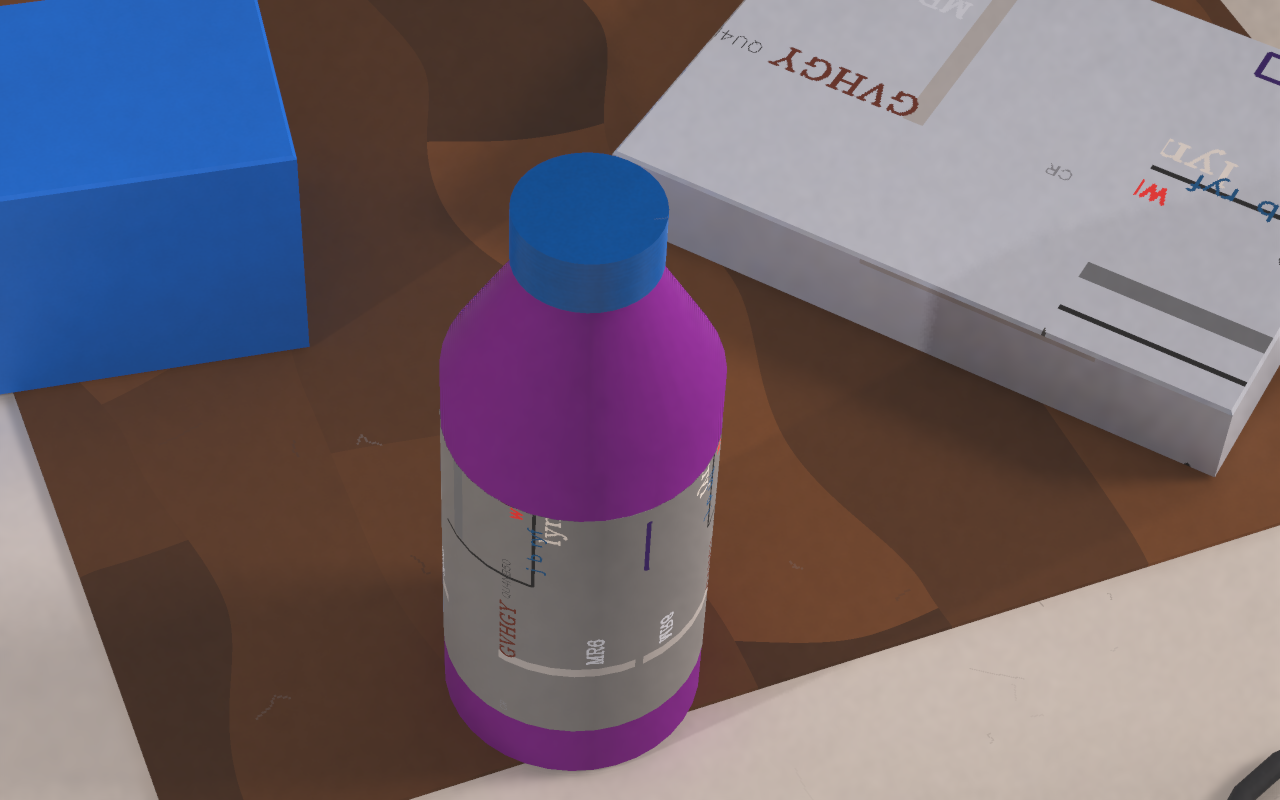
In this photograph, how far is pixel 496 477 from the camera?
564 millimetres

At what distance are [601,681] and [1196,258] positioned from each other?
201mm

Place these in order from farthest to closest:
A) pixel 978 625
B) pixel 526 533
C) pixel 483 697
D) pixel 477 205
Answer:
pixel 477 205 > pixel 978 625 > pixel 483 697 > pixel 526 533

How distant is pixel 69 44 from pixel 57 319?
6.5cm

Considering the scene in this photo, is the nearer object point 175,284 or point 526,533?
point 526,533

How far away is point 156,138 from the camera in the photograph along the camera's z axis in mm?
663

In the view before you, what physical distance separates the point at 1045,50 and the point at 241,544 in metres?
0.25

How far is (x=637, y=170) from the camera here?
0.55 meters

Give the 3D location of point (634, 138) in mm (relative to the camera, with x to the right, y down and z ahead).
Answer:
(-1, -66, 729)

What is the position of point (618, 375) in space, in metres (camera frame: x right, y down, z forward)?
(-0.004, -0.005, 0.549)

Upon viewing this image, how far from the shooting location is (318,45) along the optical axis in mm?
784

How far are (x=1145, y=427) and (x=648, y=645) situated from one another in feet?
0.51

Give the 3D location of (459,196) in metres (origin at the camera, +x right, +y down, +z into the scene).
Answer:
(-0.047, -0.053, 0.747)

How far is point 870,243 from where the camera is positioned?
2.322ft

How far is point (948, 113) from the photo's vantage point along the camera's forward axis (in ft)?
2.43

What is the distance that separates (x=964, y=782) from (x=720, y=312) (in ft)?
0.49

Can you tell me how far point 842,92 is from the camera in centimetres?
74.4

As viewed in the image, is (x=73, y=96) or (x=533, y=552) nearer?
(x=533, y=552)

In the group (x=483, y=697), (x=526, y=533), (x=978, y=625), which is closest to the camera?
(x=526, y=533)

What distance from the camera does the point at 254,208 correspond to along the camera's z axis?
67.0cm

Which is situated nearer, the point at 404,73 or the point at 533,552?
the point at 533,552

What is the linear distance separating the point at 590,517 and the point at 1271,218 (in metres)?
0.24

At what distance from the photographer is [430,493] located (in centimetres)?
68.0
